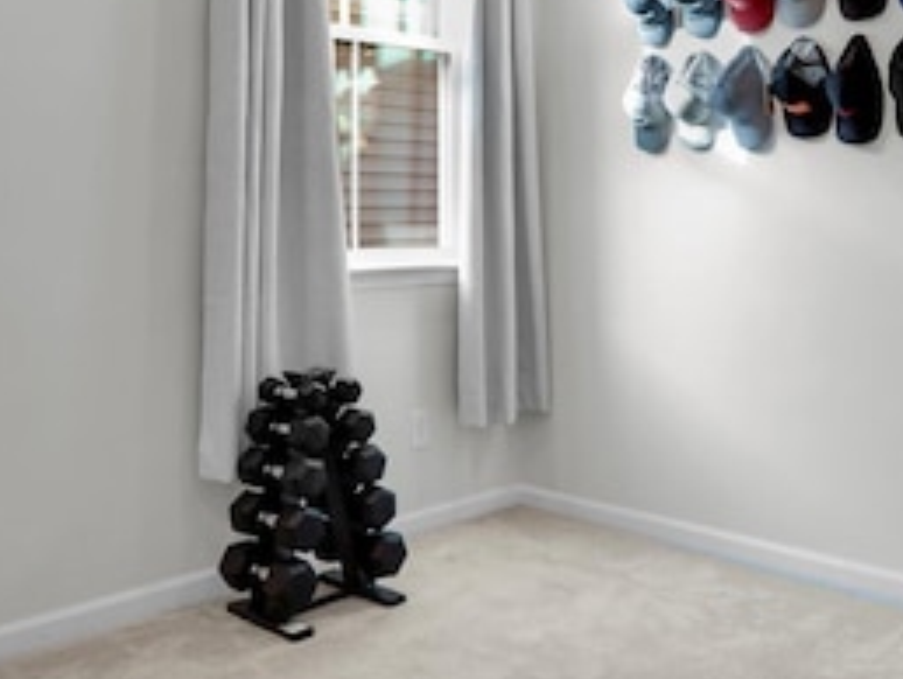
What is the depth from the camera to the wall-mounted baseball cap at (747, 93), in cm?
334.0
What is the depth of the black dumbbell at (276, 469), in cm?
288.9
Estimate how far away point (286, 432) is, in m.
2.943
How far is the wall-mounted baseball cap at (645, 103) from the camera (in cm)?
358.3
